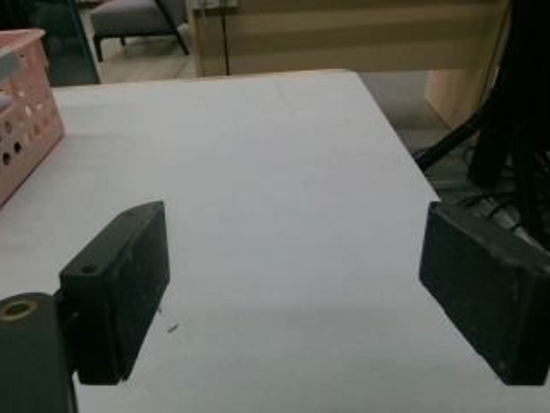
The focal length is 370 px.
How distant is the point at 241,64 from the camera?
1.460 m

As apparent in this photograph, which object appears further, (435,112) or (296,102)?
(435,112)

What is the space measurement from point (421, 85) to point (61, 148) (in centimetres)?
223.5

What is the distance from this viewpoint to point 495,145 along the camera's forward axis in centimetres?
124.4

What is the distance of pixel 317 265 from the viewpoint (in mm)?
187

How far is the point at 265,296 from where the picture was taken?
0.172 m

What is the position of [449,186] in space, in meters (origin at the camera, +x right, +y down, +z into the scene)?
(0.615, -0.070, 1.330)

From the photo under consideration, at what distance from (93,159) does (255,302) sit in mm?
188

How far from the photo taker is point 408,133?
5.648 ft

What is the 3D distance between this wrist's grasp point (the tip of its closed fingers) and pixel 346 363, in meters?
0.065

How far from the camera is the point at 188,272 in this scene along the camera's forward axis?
187 mm

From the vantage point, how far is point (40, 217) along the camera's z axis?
0.225 meters

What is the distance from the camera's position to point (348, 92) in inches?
14.63

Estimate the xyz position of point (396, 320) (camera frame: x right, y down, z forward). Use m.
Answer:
(0.051, 0.049, 0.159)

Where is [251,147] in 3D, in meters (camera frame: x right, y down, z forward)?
(-0.018, -0.045, 0.286)

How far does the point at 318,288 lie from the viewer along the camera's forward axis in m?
0.175

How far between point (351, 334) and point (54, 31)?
183.2cm

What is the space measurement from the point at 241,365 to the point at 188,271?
0.060m

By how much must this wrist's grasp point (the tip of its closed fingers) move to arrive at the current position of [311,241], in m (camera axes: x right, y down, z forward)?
(0.014, 0.010, 0.088)

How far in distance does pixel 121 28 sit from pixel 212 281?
3269mm

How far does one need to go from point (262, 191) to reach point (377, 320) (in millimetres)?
111

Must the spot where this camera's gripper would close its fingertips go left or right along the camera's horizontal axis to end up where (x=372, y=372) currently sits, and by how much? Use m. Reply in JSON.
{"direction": "right", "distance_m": 0.031}

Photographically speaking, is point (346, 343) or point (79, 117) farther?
point (79, 117)

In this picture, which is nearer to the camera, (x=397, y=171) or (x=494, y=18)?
(x=397, y=171)

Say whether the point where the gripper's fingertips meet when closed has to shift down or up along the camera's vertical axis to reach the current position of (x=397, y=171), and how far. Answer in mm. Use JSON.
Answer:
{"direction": "up", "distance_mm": 32}

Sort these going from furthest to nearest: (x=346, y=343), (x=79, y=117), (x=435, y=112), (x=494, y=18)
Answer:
(x=435, y=112) > (x=494, y=18) > (x=79, y=117) > (x=346, y=343)

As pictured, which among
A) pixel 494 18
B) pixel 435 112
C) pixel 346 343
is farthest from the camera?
pixel 435 112
